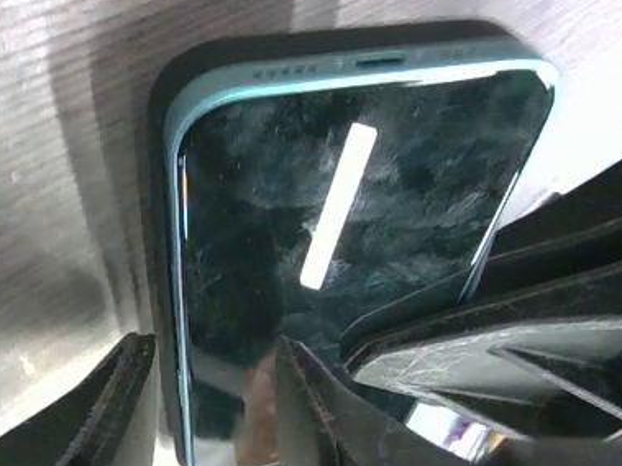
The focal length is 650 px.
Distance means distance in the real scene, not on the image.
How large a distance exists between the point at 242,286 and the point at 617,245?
4.14 inches

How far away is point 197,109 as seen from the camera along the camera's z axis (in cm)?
9.9

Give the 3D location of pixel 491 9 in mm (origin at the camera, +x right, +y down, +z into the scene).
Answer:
(61, -76, 232)

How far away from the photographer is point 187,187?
108 mm

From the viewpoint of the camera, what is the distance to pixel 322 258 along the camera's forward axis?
0.14 metres

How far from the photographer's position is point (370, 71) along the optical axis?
10.8cm

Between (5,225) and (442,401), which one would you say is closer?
(5,225)

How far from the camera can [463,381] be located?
180mm

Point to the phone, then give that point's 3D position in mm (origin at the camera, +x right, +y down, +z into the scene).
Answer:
(358, 246), at (10, 3, 137)

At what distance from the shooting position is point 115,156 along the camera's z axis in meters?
0.12

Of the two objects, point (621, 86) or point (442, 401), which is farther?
point (621, 86)

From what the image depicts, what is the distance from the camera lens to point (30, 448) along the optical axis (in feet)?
0.25

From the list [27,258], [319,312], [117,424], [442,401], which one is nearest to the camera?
[117,424]

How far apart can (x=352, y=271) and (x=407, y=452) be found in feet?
0.22

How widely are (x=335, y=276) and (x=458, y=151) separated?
37 mm

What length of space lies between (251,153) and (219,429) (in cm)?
8.6

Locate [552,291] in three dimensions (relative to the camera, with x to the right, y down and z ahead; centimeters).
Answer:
(5.9, 1.5, 16.6)

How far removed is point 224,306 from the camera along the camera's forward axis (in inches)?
5.34
